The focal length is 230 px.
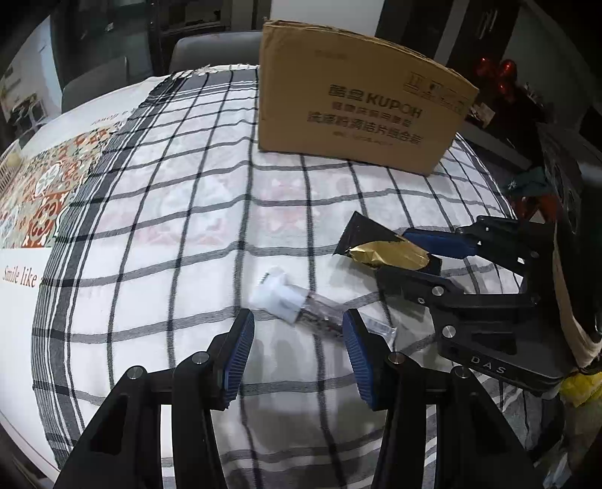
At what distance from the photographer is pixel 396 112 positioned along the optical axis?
0.636ft

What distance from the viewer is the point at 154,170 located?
0.226 meters

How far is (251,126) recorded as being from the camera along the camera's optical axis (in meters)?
0.282

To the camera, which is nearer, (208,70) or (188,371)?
(188,371)

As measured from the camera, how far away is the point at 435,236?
147mm

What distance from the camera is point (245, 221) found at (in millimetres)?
198

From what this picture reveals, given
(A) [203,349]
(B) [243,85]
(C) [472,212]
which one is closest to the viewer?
(A) [203,349]

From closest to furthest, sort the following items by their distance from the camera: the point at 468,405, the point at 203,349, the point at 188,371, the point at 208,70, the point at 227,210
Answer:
1. the point at 468,405
2. the point at 188,371
3. the point at 203,349
4. the point at 227,210
5. the point at 208,70

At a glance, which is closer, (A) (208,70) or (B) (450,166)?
(B) (450,166)

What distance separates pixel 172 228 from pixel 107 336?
11.6 centimetres

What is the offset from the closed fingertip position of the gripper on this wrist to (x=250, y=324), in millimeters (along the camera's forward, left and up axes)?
(-19, 24, 0)

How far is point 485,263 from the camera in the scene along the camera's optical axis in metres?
0.215

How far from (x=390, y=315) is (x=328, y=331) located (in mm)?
58

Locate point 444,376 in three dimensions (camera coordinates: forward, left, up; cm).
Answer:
(6.3, -5.3, -4.3)

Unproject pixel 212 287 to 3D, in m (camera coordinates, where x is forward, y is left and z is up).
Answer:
(0.169, 0.066, -0.025)

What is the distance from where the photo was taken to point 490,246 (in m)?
0.122

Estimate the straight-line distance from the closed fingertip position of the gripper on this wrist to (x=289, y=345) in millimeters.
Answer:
39

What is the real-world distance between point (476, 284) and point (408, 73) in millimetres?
229

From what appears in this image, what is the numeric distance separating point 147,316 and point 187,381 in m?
0.120

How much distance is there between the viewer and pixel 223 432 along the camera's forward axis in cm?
11.7

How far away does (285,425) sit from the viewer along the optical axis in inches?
4.96

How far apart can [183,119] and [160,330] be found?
1.047 ft

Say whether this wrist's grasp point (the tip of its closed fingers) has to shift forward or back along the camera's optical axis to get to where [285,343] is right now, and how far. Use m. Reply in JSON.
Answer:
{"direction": "forward", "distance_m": 0.025}

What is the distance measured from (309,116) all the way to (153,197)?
0.184 meters

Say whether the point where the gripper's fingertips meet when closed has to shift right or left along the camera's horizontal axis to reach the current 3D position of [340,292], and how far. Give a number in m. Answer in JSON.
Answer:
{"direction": "right", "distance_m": 0.033}

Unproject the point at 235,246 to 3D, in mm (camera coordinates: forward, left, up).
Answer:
(184, 51, 8)

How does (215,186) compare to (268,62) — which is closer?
(268,62)
